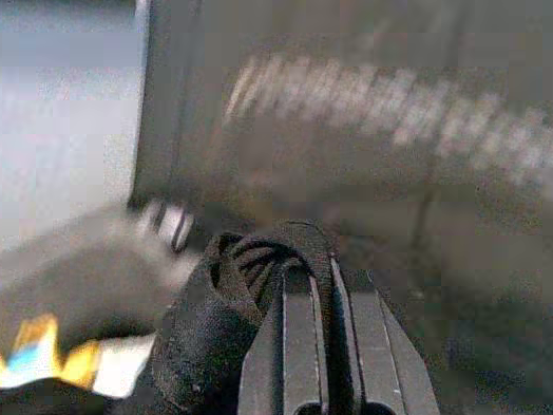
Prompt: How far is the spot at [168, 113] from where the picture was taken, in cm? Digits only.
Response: 32.3

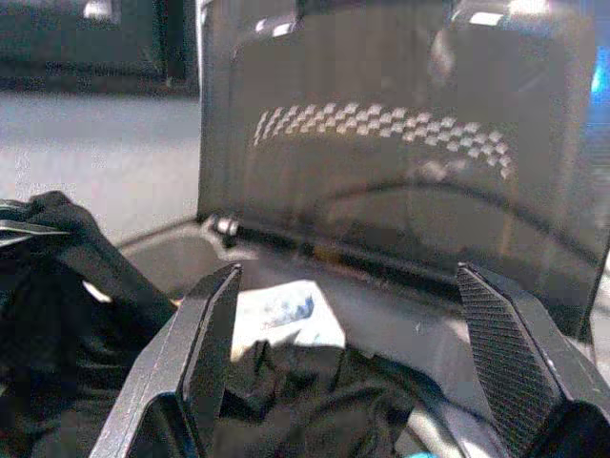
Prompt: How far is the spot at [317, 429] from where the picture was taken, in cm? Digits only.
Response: 23.9

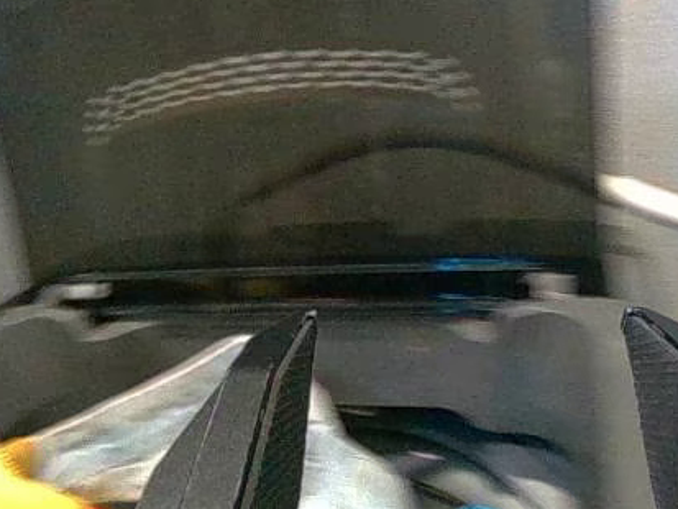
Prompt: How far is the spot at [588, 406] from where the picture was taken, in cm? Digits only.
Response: 29.7

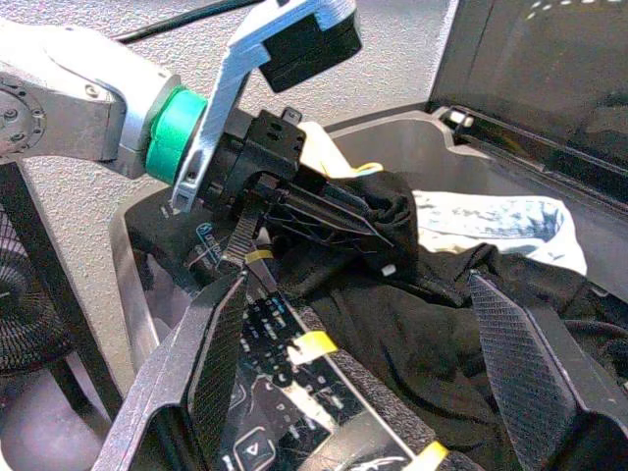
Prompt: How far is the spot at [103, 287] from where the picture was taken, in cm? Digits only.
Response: 52.3

